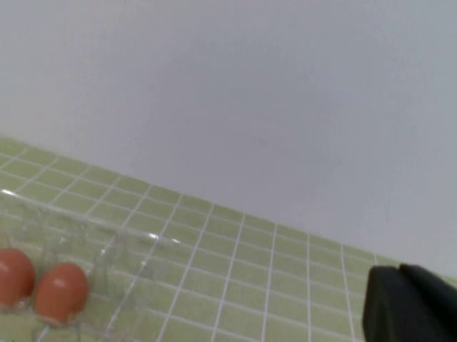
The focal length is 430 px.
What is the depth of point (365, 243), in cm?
61.1
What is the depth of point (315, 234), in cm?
62.0
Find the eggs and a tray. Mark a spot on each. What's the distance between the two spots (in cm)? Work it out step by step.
Eggs: at (61, 292), depth: about 37.2 cm
Tray: at (136, 249), depth: about 49.9 cm
Gap across the image: about 4.2 cm
Depth gap = 49.9 - 37.2 = 12.7 cm
Straight-line distance = sqrt(gap across the image^2 + depth gap^2) = sqrt(4.2^2 + 12.7^2) = 13.4 cm
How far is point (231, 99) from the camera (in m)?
0.552
